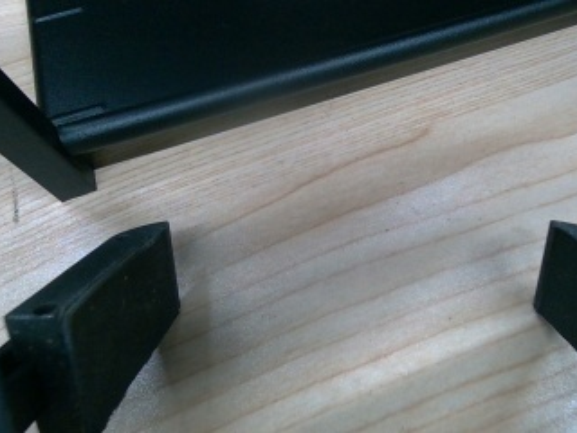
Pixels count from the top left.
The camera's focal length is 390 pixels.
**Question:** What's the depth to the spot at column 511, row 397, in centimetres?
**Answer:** 8.3

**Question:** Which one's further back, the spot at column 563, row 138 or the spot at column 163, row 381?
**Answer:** spot at column 563, row 138

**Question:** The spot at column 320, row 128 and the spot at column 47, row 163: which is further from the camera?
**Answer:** spot at column 320, row 128

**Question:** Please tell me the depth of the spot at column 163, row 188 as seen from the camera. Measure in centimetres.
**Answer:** 11.4

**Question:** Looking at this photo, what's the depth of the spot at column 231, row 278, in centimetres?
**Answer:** 10.0

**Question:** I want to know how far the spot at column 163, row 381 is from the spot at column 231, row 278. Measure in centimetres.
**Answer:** 2.8

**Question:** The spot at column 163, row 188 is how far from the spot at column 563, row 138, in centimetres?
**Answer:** 12.0

